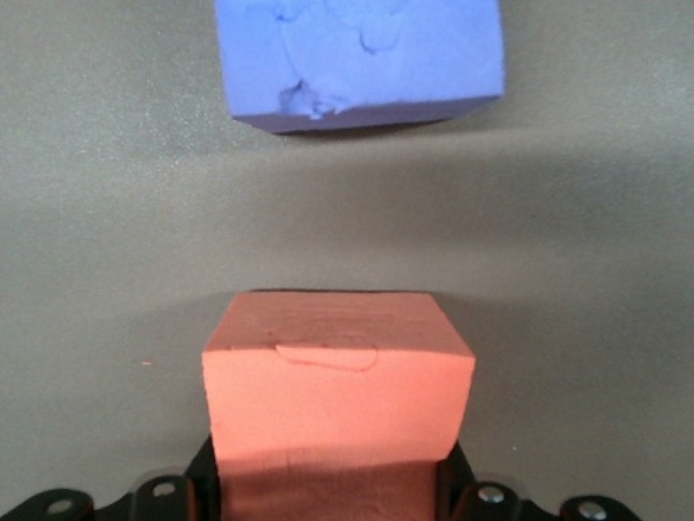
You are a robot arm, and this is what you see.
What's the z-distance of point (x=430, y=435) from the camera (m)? Roughly 0.130 m.
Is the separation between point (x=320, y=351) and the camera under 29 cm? Yes.
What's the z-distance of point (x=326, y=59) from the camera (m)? Roughly 0.120 m.
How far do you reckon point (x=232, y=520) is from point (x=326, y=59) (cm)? Roughly 11.1 cm.
